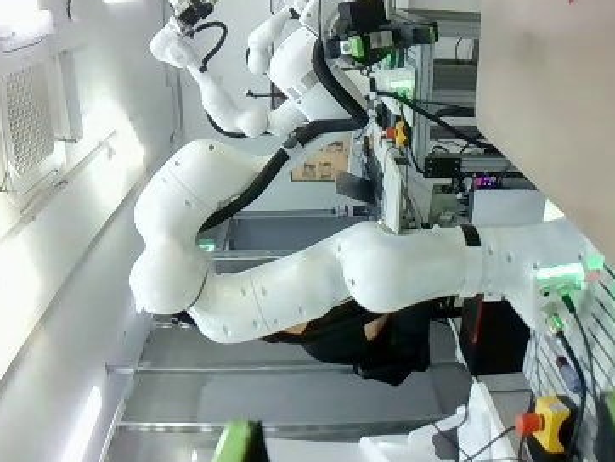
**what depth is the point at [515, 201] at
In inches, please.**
Approx. 91.6 inches.

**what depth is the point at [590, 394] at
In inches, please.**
Approx. 32.9 inches.

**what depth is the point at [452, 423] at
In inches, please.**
Approx. 48.1 inches.

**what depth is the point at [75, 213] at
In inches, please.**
Approx. 129.1 inches.

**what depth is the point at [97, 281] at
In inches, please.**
Approx. 140.0 inches.

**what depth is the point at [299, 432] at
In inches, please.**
Approx. 136.5 inches.

